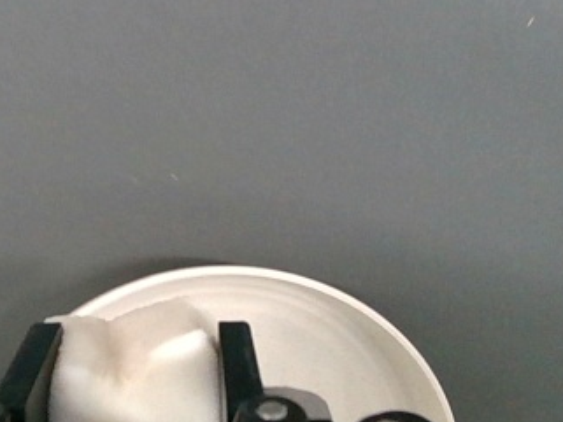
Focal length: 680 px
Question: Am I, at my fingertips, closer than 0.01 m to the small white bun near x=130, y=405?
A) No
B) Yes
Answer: A

